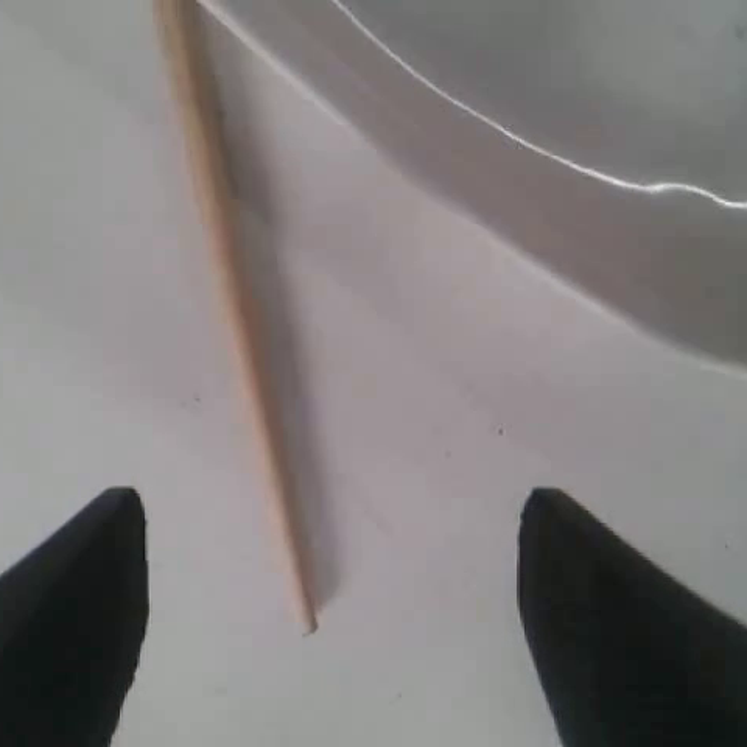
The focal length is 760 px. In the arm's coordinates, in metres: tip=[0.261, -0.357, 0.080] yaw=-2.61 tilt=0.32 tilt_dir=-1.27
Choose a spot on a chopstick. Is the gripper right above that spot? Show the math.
Chopstick: at (235, 326)
Going straight down, the gripper lands at: (315, 473)
Offset right in the picture ≈ -0.017 m
Offset up in the picture ≈ 0.032 m
Picture right, in the arm's axes = (cos(yaw), sin(yaw)) = (cos(-2.61), sin(-2.61)) = (-0.862, -0.507)
Picture up, in the arm's axes = (-sin(yaw), cos(yaw)) = (0.507, -0.862)
Move = offset right × picture right + offset up × picture up = -0.017 × (-0.862, -0.507) + 0.032 × (0.507, -0.862) = (0.031, -0.019) m
Goal = tip + move = (0.261, -0.357) + (0.031, -0.019) = (0.292, -0.376) m
Distance to move = √(0.031² + (-0.019)²) = 0.036 m
Lined up (within 0.02 m)? 0.036 ≥ 0.02, so no
